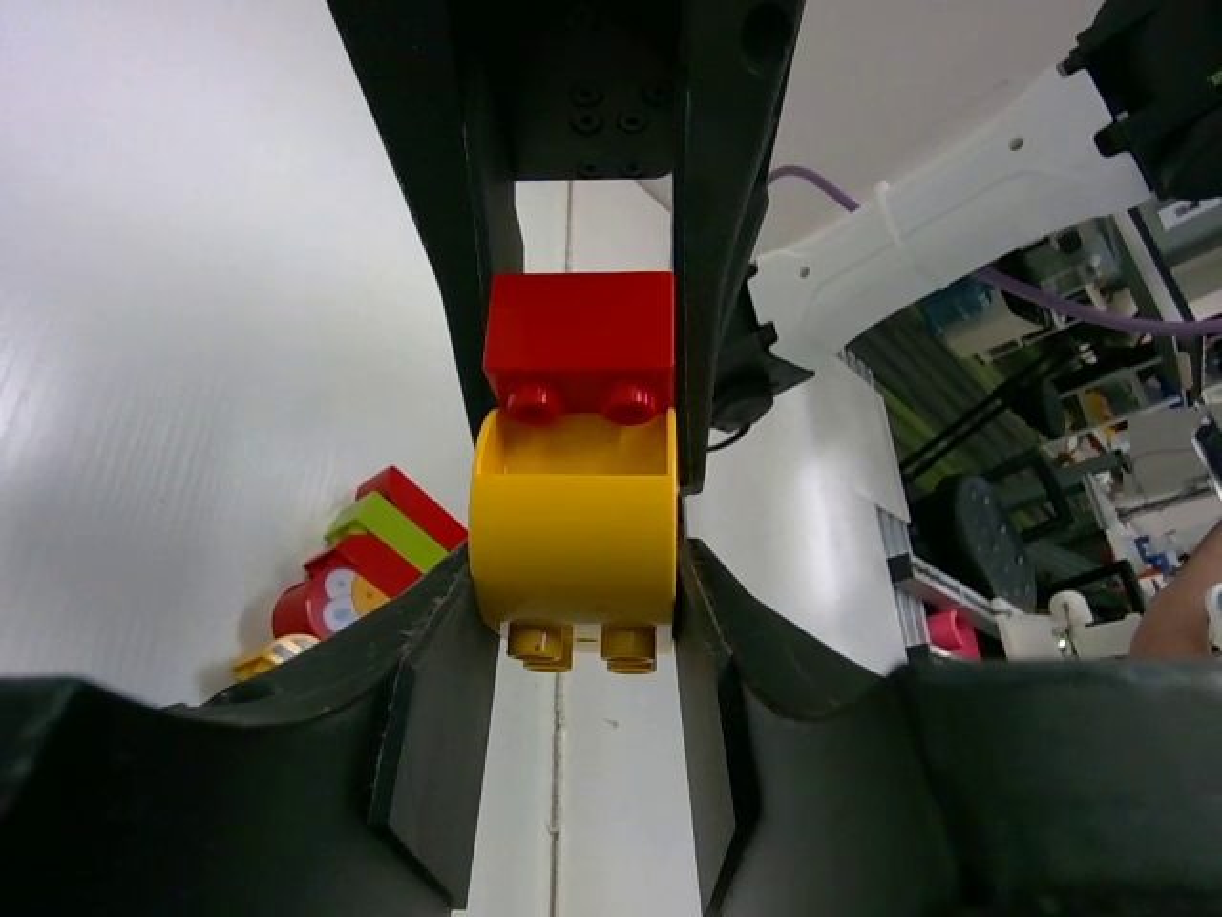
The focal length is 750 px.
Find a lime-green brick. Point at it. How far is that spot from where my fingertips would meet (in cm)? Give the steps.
Where the fingertips would meet: pixel (584, 552), depth ≈ 14.9 cm
Lime-green brick: pixel (375, 516), depth ≈ 35.9 cm
Forward = object depth - fingertip depth = 35.9 - 14.9 = 21.0 cm
Right of the fingertips ≈ -11.0 cm
Down from the fingertips ≈ 0.9 cm
Distance = sqrt(forward^2 + right^2 + down^2) = sqrt(21.0^2 + (-11.0)^2 + 0.9^2) = 23.7 cm
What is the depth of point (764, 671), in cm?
8.0
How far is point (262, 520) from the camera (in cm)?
34.8
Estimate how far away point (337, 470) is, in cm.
38.7
